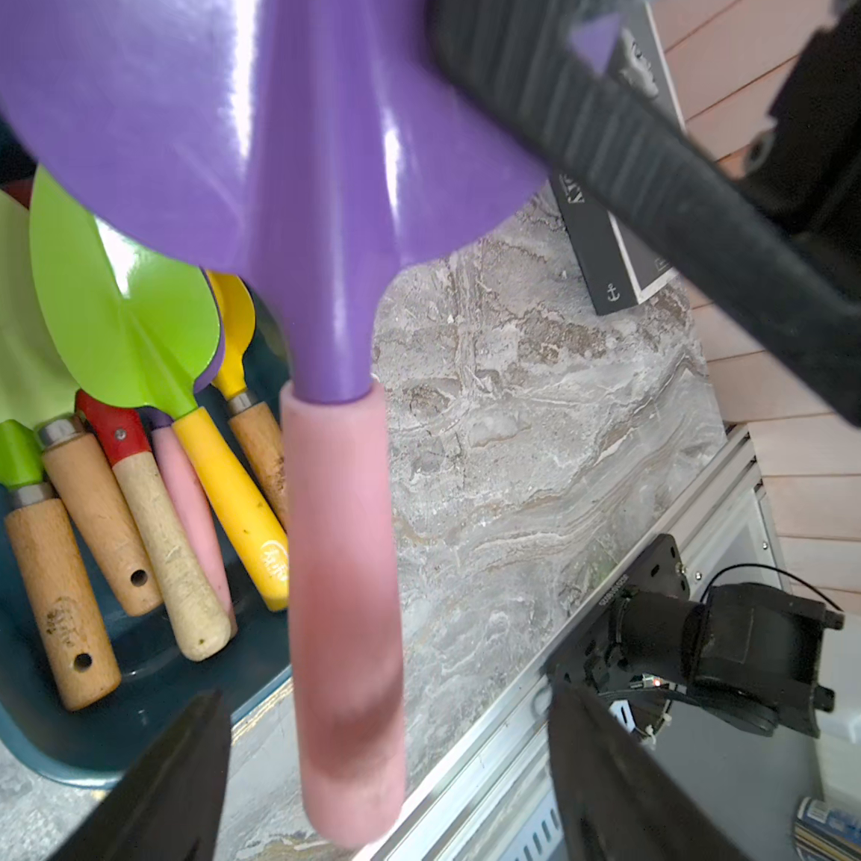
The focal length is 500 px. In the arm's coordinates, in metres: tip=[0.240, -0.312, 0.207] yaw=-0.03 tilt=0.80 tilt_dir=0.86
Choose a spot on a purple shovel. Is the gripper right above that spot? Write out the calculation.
Purple shovel: at (229, 120)
Going straight down, the gripper lands at: (390, 707)
Offset right in the image ~ -0.040 m
Offset up in the image ~ 0.080 m
Image right, in the arm's axes = (cos(yaw), sin(yaw)) = (cos(-0.03), sin(-0.03)) = (1.000, -0.030)
Image up, in the arm's axes = (-sin(yaw), cos(yaw)) = (0.030, 1.000)
Move = offset right * image right + offset up * image up = -0.040 * (1.000, -0.030) + 0.080 * (0.030, 1.000) = (-0.038, 0.081) m
Target = tip + move = (0.240, -0.312) + (-0.038, 0.081) = (0.202, -0.231) m
Distance to move = sqrt((-0.038)**2 + 0.081**2) = 0.089 m
Lined up (within 0.02 m)? 0.089 >= 0.02, so no
